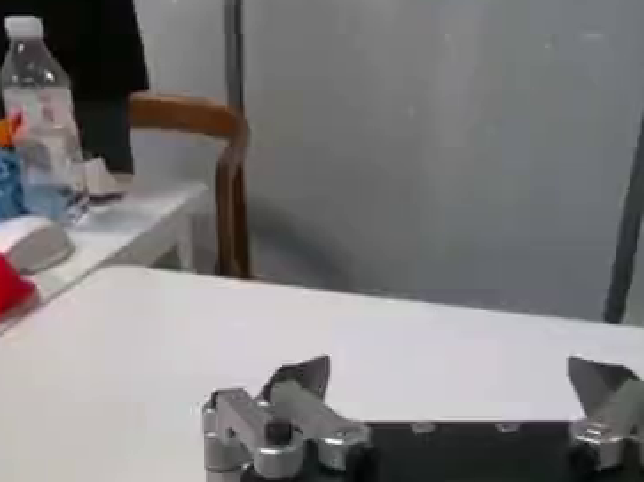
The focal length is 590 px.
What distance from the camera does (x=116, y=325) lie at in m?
0.536

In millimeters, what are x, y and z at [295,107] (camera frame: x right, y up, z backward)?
(-73, 410, -1822)

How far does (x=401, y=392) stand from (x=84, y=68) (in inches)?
28.97

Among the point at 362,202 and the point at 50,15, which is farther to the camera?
the point at 362,202

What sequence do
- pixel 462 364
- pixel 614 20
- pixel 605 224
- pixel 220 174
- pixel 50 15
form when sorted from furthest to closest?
1. pixel 605 224
2. pixel 614 20
3. pixel 220 174
4. pixel 50 15
5. pixel 462 364

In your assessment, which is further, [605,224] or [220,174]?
[605,224]

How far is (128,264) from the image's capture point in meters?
0.708

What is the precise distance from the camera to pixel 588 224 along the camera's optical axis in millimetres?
1709

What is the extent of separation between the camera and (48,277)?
0.623 m

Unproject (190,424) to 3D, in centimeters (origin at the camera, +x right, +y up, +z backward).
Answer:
(-8.5, -12.3, -41.6)

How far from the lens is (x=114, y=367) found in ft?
1.571

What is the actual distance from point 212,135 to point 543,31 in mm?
963

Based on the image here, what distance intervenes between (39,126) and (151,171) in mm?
1380

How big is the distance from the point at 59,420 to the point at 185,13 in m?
1.612

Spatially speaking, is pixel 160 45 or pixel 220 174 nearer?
pixel 220 174

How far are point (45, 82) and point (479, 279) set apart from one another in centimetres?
146.9

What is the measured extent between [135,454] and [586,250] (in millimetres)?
1648

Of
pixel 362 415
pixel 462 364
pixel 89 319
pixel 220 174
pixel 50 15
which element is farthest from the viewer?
pixel 220 174

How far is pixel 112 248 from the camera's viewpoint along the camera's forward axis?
687 millimetres

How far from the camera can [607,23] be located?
150.7 cm

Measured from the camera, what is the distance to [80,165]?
76.0 centimetres

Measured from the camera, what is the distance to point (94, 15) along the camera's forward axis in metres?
0.934

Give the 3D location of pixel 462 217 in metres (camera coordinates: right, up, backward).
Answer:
(0.445, 0.075, -1.803)
